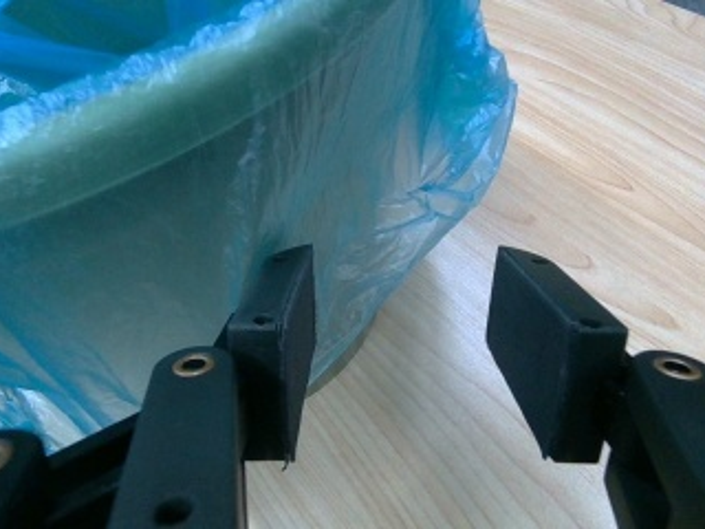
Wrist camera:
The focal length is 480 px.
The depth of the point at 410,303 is 267 millimetres.
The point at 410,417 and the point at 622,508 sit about 174 millimetres from each other.
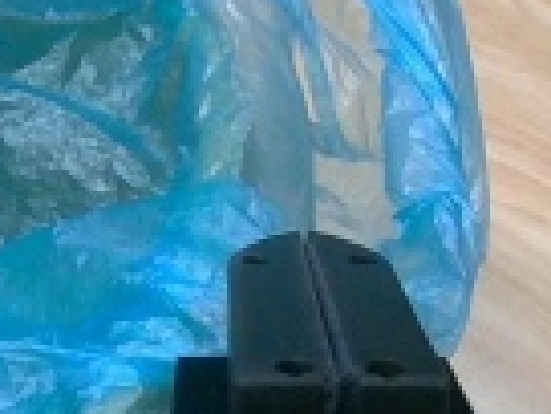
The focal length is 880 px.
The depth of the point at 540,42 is 454 millimetres.
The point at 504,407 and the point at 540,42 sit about 209 millimetres from each other.
